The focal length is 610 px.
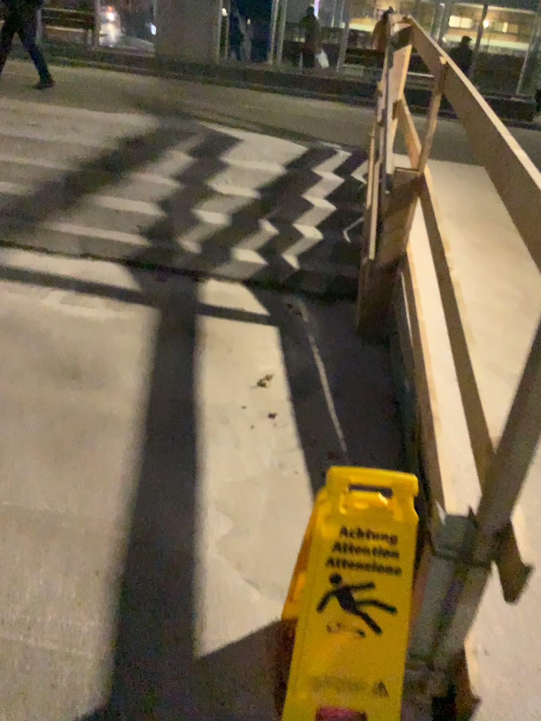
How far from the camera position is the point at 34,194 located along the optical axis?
493cm

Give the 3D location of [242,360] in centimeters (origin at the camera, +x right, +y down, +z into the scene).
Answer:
(-15, 4, 327)

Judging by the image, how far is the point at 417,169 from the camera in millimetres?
3230

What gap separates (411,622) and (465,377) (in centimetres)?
72

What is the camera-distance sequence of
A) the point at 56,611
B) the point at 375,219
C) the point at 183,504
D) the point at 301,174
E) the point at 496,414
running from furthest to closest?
the point at 301,174, the point at 375,219, the point at 496,414, the point at 183,504, the point at 56,611

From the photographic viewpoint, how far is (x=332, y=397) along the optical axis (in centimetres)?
298

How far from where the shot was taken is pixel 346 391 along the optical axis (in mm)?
3039

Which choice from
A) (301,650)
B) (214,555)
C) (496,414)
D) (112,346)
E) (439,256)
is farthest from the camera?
(112,346)

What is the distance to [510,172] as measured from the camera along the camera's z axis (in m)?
1.60

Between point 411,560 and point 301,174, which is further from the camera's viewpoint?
point 301,174

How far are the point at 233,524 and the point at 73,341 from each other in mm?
1611

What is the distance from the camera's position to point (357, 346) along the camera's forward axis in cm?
356

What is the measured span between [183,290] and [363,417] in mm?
1785

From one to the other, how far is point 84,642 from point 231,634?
0.38 metres

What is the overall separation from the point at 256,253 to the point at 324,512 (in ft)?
10.8

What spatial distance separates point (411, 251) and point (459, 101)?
1.04m

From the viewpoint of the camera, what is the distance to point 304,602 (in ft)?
4.38

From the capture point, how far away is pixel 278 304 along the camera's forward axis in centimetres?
405

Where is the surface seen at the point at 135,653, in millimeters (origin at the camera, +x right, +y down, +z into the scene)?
(-345, 773, 1554)

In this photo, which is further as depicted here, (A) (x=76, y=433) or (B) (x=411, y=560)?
(A) (x=76, y=433)

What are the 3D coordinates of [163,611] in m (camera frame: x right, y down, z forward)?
(-0.30, 0.72, 1.69)

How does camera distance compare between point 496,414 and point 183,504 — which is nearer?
point 183,504

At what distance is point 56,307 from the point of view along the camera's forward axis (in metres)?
3.62
